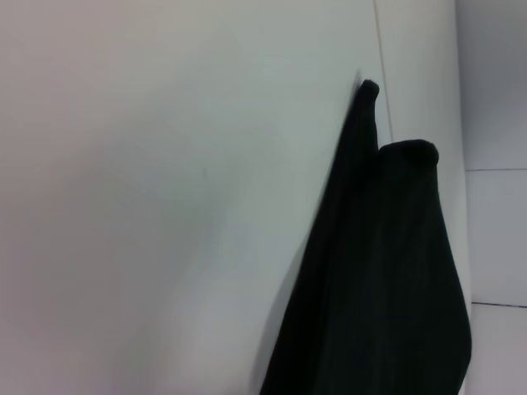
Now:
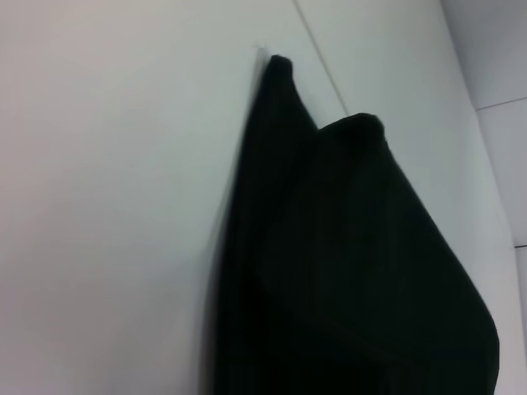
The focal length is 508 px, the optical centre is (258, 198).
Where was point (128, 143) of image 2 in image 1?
[292, 121]
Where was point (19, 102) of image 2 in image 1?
[257, 76]
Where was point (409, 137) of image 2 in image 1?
hidden
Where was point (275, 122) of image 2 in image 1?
[359, 133]
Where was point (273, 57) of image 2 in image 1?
[365, 81]
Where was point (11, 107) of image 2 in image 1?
[254, 78]
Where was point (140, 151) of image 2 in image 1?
[295, 129]
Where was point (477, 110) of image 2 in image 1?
[466, 170]
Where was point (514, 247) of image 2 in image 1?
[471, 302]
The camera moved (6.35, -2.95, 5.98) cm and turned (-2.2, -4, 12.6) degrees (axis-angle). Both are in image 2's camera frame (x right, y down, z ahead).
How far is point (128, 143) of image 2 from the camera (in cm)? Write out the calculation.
Match in image 1: (292, 121)
Lens distortion: small
With the camera's turn undone = (292, 121) rotated by (2.2, 4, -12.6) degrees = (308, 91)
Disparity in x = 308 - 128 = 180 px
Pixels from centre = 308 - 258 = 50 px
Depth = (focal length * move right - pixels from centre * move ahead) / disparity = (508 * 6.35 - 50 * 5.98) / 180 = (3225.8 - 299) / 180 = 2926.8 / 180 = 16.3 cm
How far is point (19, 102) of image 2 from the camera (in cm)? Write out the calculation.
Match in image 1: (257, 76)
Lens distortion: small
With the camera's turn undone = (257, 76) rotated by (2.2, 4, -12.6) degrees = (263, 55)
Disparity in x = 263 - 19 = 244 px
Pixels from centre = 263 - 258 = 5 px
Depth = (focal length * move right - pixels from centre * move ahead) / disparity = (508 * 6.35 - 5 * 5.98) / 244 = (3225.8 - 29.9) / 244 = 3195.9 / 244 = 13.1 cm
